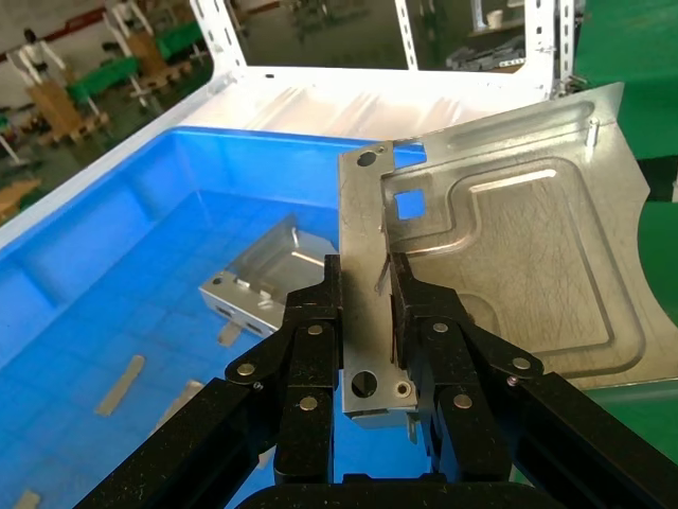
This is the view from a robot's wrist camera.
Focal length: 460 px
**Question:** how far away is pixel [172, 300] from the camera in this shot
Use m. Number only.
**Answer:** 0.403

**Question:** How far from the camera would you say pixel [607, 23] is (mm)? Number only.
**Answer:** 1463

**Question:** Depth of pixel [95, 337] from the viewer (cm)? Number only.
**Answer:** 38.2

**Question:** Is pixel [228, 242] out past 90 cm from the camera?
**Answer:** nope

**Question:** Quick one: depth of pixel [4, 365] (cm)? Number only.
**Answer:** 37.3

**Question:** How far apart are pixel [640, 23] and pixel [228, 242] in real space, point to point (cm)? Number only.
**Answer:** 154.0

